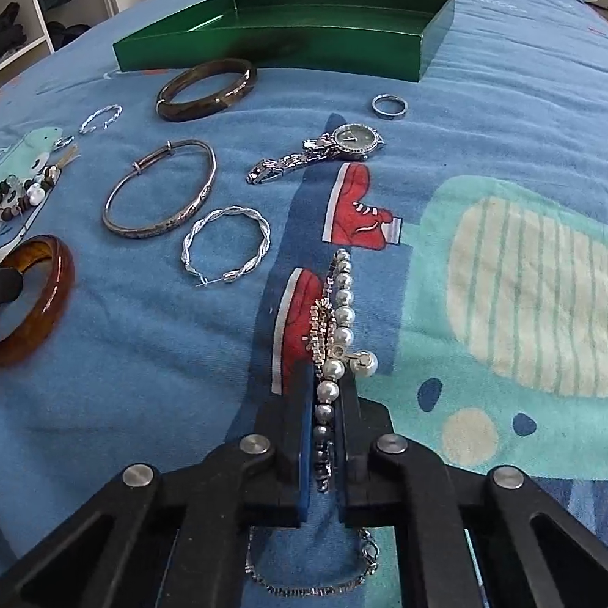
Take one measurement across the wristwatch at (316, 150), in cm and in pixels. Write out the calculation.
Actual size ~ 6.4 cm
Edges: (257, 163), (381, 136)
Apparent size = sqrt((381 - 257)**2 + (163 - 136)**2) = 127 px
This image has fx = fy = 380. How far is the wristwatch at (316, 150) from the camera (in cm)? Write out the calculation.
Depth = focal length * actual size / apparent size = 380 * 6.4 / 127 = 19.1 cm
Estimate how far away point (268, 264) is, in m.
0.146
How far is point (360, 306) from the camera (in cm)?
13.2
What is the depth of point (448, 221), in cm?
15.1
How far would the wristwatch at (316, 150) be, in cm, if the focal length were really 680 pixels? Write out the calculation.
Depth = focal length * actual size / apparent size = 680 * 6.4 / 127 = 34.3 cm
